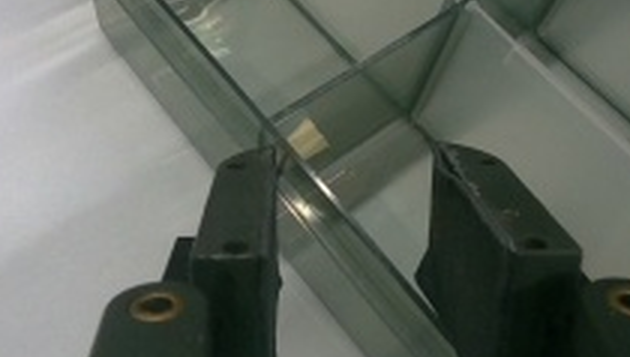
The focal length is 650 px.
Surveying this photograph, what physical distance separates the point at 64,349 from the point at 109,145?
46mm

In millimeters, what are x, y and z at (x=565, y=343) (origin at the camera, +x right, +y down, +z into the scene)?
(27, 18, 72)

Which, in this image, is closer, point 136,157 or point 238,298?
point 238,298

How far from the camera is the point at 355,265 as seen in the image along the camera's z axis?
10.3cm

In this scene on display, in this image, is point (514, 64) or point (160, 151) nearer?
point (514, 64)

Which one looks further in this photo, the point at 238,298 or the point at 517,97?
the point at 517,97

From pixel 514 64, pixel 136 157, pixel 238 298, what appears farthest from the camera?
pixel 136 157

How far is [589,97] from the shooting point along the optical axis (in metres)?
0.172

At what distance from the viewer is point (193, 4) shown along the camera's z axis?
166mm

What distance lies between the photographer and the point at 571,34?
6.63 inches

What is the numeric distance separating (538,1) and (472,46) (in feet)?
0.135

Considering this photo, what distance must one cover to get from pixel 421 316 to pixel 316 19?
0.338 ft

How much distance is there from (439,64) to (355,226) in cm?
5.2

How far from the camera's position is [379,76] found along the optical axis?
124 millimetres

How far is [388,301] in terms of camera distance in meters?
0.094

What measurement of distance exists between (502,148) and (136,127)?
0.268ft

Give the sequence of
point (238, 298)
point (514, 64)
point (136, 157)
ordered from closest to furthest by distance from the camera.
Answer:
point (238, 298), point (514, 64), point (136, 157)

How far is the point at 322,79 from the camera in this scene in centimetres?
16.2

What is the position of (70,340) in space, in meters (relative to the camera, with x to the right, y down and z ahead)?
(-0.047, 0.031, 0.126)

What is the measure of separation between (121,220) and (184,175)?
0.017m

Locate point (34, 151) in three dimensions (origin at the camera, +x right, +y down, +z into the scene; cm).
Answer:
(-6.2, -0.6, 14.3)

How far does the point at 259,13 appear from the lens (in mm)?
168

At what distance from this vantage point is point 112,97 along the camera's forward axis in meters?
0.152
